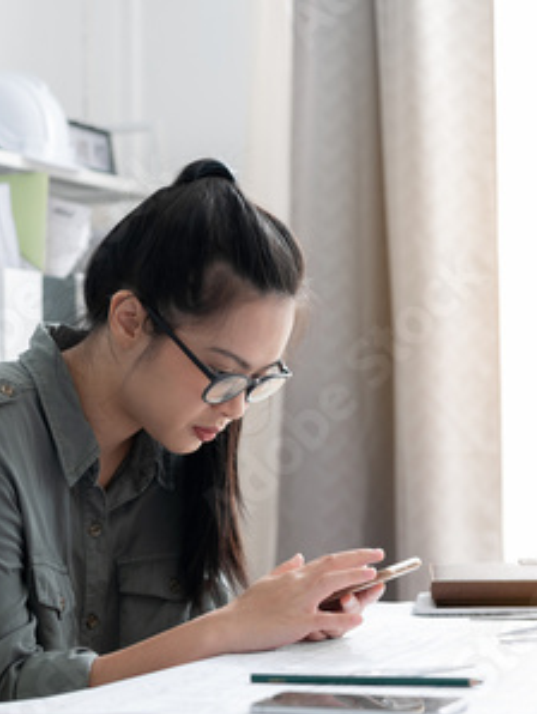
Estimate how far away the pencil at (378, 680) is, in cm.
86.2
